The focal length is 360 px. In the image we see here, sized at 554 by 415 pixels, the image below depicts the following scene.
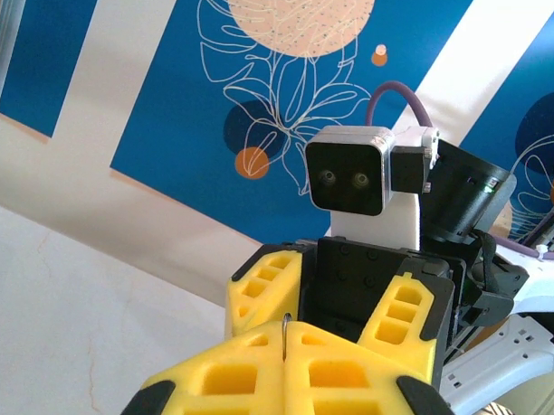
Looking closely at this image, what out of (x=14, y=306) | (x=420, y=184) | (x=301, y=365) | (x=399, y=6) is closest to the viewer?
(x=301, y=365)

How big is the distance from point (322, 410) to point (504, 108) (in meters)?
0.710

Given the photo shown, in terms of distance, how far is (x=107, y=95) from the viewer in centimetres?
61.4

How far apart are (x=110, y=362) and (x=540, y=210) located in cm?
78.0

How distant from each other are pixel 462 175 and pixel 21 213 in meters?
0.768

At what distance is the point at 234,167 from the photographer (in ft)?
2.143

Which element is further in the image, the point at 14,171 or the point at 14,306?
the point at 14,171

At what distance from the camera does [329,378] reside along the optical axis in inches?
2.87

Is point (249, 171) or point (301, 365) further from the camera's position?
point (249, 171)

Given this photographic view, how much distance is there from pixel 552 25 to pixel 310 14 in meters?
0.395

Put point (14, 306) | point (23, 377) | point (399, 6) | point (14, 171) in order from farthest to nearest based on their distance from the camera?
point (14, 171) → point (399, 6) → point (14, 306) → point (23, 377)

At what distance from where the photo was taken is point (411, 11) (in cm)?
56.6

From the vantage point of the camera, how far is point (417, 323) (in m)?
0.136

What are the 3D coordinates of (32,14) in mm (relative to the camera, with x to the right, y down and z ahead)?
(-395, -312, 573)

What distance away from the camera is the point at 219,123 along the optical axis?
2.058 ft

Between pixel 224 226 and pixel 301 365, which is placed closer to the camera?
pixel 301 365

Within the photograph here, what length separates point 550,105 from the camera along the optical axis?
61.1 cm

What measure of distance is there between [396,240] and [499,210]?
123 millimetres

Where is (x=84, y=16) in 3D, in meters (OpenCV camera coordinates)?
(-0.311, -0.309, 0.573)

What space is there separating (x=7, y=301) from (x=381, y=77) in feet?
2.118

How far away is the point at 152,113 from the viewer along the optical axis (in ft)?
2.043

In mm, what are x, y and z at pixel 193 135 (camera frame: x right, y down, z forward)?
(-149, -129, 634)

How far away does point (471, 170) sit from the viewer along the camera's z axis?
22.7cm
